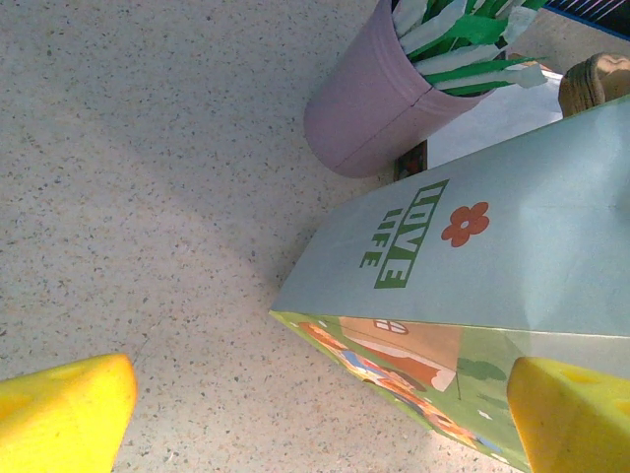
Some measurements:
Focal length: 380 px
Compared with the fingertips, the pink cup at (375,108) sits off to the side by 1.6 inches to the right.
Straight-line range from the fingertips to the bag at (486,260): 3.1 inches.
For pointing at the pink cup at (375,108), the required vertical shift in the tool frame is up.
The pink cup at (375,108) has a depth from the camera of 11.3 inches.
